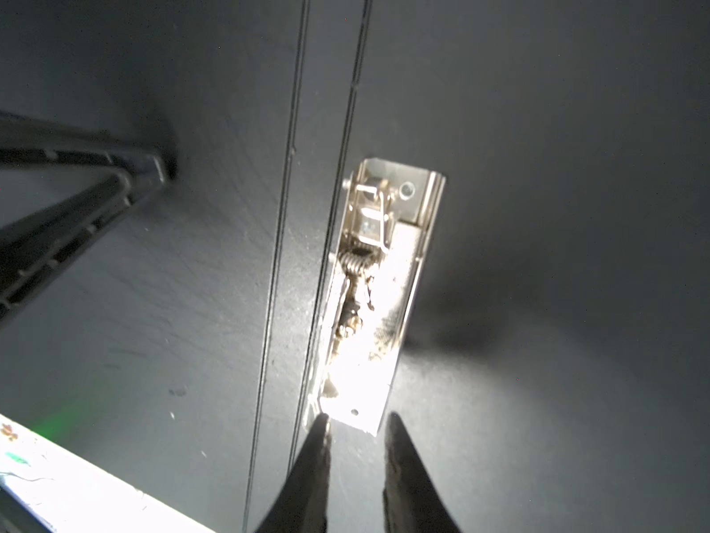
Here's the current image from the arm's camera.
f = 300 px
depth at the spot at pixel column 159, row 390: 158 mm.
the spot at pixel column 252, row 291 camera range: 126 mm.
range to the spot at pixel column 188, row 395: 153 mm.
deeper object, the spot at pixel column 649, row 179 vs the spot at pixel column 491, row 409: The spot at pixel column 491, row 409.
